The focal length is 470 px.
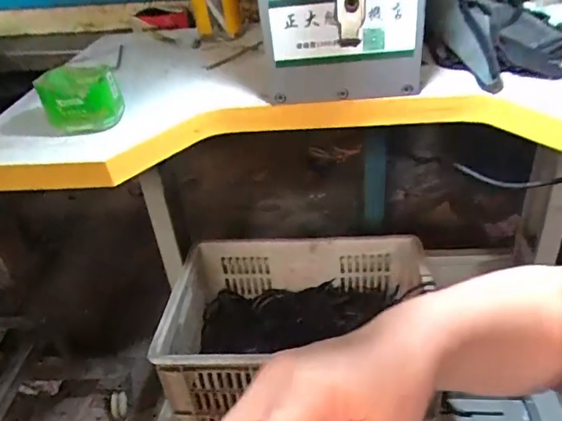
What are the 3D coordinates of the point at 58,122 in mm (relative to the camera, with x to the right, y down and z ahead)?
(-288, -113, 607)

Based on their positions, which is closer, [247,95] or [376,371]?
[376,371]

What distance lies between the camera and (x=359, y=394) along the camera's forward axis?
0.22m

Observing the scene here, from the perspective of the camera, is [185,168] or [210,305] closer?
[210,305]

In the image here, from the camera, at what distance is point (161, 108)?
822 mm

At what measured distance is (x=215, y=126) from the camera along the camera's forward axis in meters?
0.66

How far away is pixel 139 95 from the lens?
0.82 metres

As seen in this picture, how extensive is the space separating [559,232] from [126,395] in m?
1.00

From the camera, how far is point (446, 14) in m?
0.59

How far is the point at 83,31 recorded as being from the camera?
4.223 feet

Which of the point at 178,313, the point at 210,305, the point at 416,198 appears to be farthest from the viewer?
the point at 416,198

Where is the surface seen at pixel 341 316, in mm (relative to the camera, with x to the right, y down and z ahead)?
(127, 223, 983)

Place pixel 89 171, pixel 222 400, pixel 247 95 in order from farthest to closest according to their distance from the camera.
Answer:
1. pixel 222 400
2. pixel 247 95
3. pixel 89 171

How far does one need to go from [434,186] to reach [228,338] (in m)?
0.89

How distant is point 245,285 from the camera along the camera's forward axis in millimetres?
1176

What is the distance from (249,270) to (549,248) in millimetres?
648

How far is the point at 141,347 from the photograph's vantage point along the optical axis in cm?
121.6

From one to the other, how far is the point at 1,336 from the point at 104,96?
0.75 meters

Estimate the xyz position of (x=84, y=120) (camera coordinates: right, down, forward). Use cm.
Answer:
(-25.3, -11.6, 60.5)

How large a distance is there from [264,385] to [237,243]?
2.920ft

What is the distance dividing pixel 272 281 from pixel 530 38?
2.457 feet

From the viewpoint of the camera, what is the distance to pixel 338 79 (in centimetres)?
64.1

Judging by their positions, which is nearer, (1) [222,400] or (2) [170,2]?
(1) [222,400]
